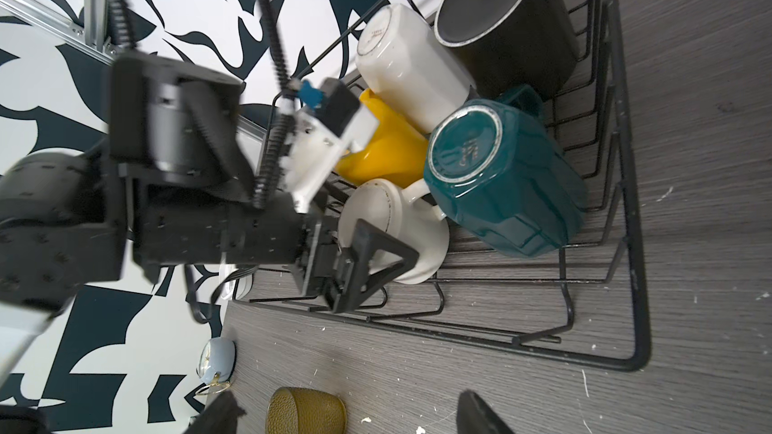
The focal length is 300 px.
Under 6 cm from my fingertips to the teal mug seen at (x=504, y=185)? no
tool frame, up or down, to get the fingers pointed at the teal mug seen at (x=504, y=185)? up
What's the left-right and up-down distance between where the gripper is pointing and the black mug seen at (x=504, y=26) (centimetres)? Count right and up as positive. [11.1, 11.2]
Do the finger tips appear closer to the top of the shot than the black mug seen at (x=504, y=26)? no
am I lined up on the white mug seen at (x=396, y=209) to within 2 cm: no
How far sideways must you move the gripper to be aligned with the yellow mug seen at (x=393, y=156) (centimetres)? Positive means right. 4.7
